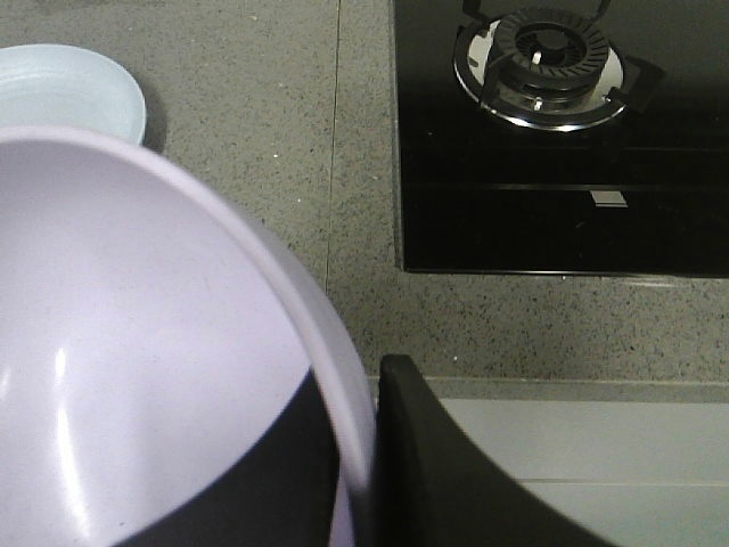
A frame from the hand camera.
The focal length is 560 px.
point (x=112, y=317) or point (x=673, y=129) farther away: point (x=673, y=129)
point (x=183, y=214) or point (x=637, y=120) farther away: point (x=637, y=120)
point (x=513, y=68) or point (x=312, y=383) farther away: point (x=513, y=68)
distance from camera to point (x=287, y=219) (centimeters): 47.4
range point (x=183, y=214) to point (x=287, y=219) (centimeters): 33.3
estimated 3D distance, point (x=673, y=129) to point (x=312, y=383) (centimeters): 55.1
